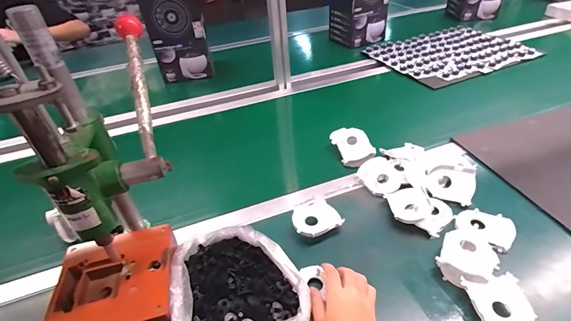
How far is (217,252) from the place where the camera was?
0.482 metres

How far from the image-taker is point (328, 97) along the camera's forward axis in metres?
1.032

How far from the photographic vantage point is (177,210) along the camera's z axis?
116.3 centimetres

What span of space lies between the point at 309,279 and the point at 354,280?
0.072 metres

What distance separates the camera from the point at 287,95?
1.007 m

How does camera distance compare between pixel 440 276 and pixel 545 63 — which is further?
pixel 545 63

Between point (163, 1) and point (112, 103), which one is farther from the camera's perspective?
point (112, 103)

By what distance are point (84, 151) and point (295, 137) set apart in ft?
2.674

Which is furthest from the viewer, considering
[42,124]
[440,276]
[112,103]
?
[112,103]

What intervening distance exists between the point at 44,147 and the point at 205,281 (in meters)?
0.261

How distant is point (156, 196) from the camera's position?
1115mm

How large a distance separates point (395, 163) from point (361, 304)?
33.3 centimetres

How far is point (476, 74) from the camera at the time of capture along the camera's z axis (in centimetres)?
96.0

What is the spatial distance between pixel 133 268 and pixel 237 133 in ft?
2.152

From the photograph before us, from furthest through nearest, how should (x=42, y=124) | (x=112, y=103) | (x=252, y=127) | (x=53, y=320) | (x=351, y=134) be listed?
(x=112, y=103) → (x=252, y=127) → (x=351, y=134) → (x=53, y=320) → (x=42, y=124)

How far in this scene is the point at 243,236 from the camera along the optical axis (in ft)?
1.588

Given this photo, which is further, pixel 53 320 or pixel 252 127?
pixel 252 127

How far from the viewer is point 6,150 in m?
0.789

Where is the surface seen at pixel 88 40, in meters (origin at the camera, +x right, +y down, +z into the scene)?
(-1.111, -0.677, 1.836)

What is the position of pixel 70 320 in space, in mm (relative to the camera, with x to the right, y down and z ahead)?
(-259, 194, 392)

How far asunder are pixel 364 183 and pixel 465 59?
2.184 feet

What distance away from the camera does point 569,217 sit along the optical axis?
1.849ft

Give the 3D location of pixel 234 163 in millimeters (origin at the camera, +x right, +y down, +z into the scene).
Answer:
(-180, 11, 1154)
